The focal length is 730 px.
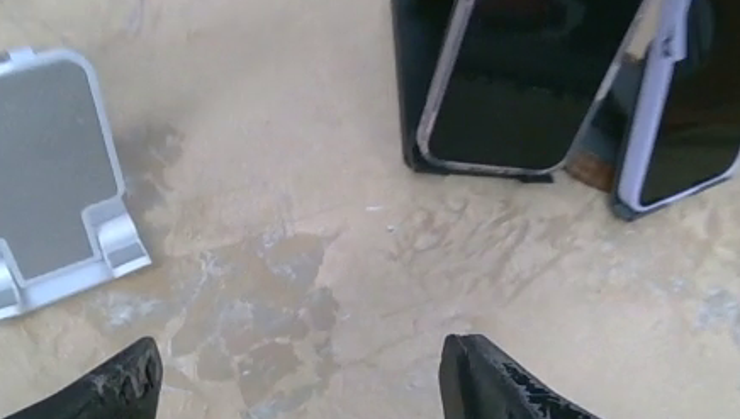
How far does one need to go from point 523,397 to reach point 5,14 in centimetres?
33.3

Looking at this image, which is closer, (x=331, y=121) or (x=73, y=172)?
(x=73, y=172)

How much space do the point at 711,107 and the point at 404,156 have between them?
14.5 centimetres

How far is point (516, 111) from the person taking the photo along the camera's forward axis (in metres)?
0.327

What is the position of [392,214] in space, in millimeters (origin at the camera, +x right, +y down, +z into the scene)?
(11, 3, 349)

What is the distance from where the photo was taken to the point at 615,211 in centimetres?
38.1

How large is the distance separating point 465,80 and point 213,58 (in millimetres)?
130

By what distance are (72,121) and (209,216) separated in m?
0.091

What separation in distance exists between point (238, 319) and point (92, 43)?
0.155 m

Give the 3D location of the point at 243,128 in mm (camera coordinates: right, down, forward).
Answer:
(-61, -39, 351)

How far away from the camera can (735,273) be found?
0.382 m

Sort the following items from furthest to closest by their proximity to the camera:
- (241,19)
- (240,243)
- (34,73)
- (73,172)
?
1. (241,19)
2. (240,243)
3. (73,172)
4. (34,73)

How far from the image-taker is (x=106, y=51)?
35.0cm

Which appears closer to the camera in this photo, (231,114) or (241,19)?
(231,114)

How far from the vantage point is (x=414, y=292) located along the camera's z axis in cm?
33.5

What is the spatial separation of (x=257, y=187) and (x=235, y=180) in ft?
0.035

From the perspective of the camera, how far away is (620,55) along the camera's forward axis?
0.314 m

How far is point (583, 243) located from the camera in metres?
0.368

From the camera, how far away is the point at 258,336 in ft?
1.016

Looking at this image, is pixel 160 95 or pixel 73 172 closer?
pixel 73 172

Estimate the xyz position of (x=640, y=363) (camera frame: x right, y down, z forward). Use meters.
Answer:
(0.129, 0.073, 0.347)

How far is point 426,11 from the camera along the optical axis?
1.289 feet

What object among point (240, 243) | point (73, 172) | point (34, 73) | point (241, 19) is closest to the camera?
point (34, 73)
